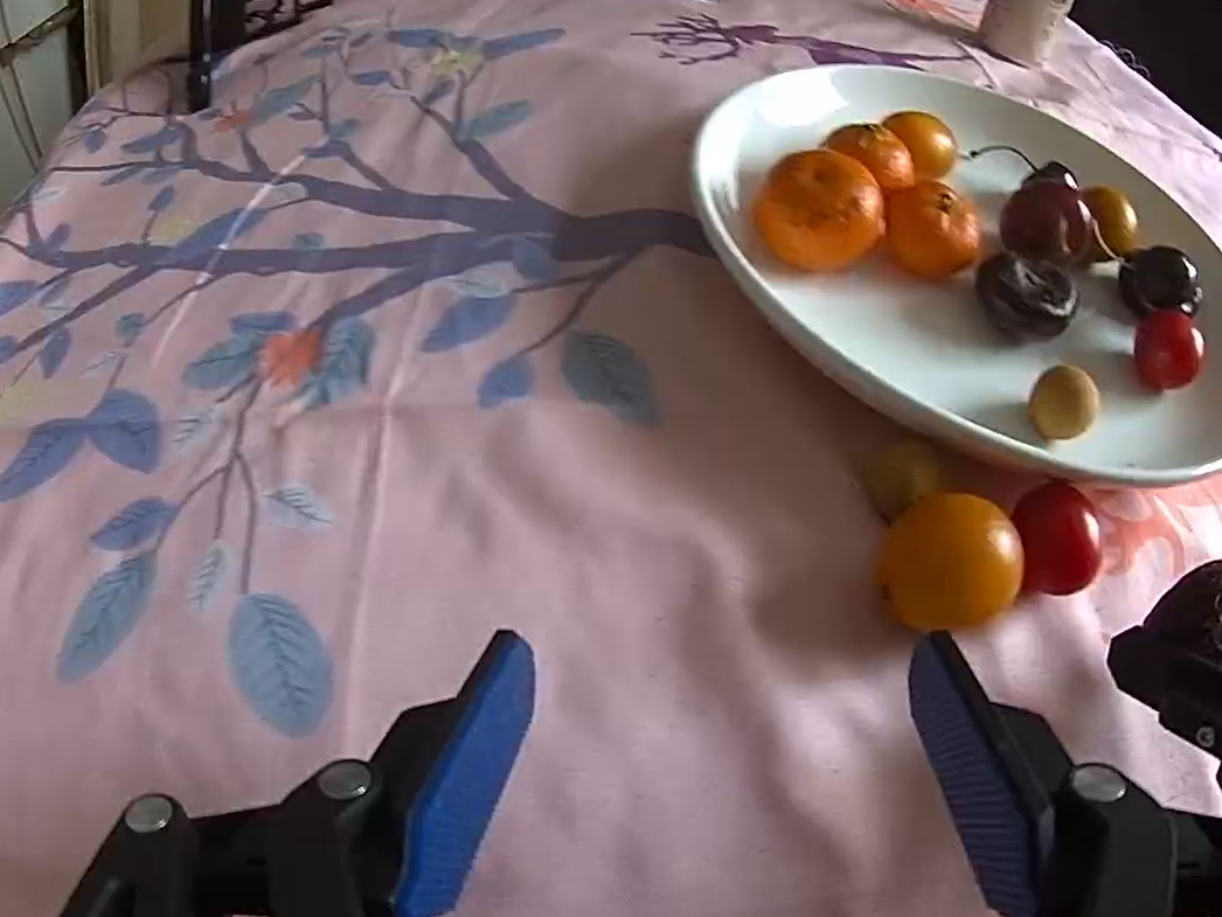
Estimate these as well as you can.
Relative to the photo, should the red tomato at [1059, 528] be pushed down or up so it arrives at the small orange fruit at [819, 207]?
Answer: up
To reach the small orange fruit at [819, 207], does the red tomato at [1059, 528] need to go left or right, judging by the image?
Answer: left
Would carrying the small orange fruit at [819, 207] to the brown wrinkled chestnut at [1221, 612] move it farther from the camera or closer to the camera?
Answer: closer
Across the image, toward the brown wrinkled chestnut, which way does the small orange fruit at [819, 207] need to go? Left or right?
Answer: right
Which horizontal direction in the frame leads the brown wrinkled chestnut to the white plate at [916, 348]?
Answer: left
